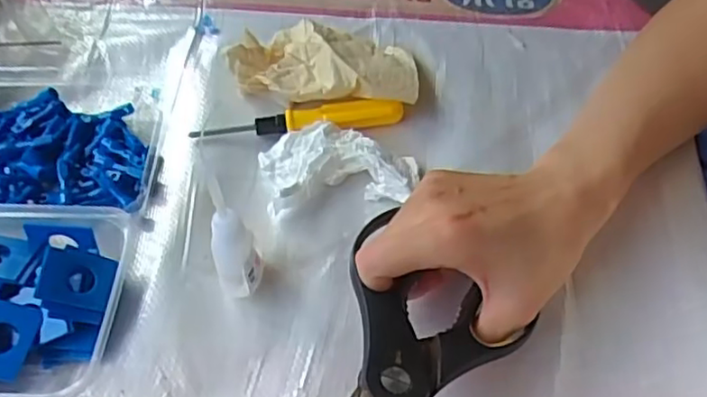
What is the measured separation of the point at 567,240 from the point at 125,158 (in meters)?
0.284

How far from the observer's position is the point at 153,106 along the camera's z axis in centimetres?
47.7

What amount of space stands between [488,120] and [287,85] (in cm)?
14.5

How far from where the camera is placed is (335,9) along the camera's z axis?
1.757 feet

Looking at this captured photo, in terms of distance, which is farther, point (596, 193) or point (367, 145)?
point (367, 145)

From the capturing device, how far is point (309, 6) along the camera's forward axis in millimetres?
537

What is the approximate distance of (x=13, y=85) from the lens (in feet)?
1.503

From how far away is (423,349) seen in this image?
0.320 metres

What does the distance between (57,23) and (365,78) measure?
275 mm

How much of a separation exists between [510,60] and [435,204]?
0.698 ft

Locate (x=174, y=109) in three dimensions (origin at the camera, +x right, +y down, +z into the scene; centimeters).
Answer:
(-13.0, -6.5, 47.2)

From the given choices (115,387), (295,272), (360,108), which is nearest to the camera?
(115,387)

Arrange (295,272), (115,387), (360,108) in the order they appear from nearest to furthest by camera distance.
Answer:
(115,387) < (295,272) < (360,108)

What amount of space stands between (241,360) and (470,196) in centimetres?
15.6

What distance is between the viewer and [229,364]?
362 mm

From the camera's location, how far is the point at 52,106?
1.475ft

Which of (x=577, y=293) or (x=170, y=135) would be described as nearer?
(x=577, y=293)

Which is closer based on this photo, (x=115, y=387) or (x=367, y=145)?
(x=115, y=387)

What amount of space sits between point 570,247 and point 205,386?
8.35 inches

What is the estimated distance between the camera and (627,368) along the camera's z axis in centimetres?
36.0

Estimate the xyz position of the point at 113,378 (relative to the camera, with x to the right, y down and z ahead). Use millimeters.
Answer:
(-133, 100, 359)

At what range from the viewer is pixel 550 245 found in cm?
34.4

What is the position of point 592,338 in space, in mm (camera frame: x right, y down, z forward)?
(137, 81, 373)
